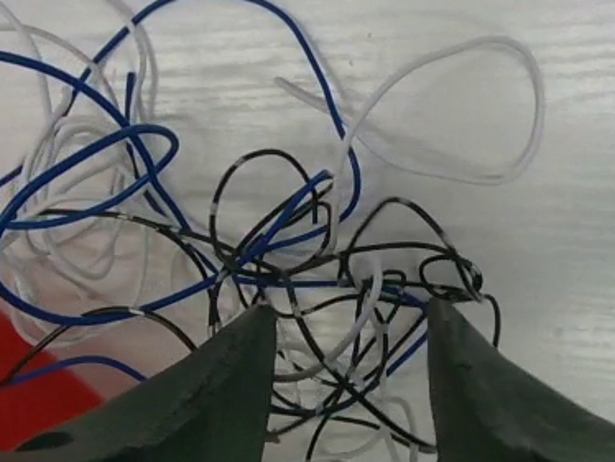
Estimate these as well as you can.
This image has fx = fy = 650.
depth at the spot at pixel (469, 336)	117 millimeters
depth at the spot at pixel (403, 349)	195 millimeters
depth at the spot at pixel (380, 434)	203 millimeters
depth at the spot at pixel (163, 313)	211 millimeters
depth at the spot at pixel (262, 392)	119 millimeters
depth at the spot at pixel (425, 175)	183 millimeters
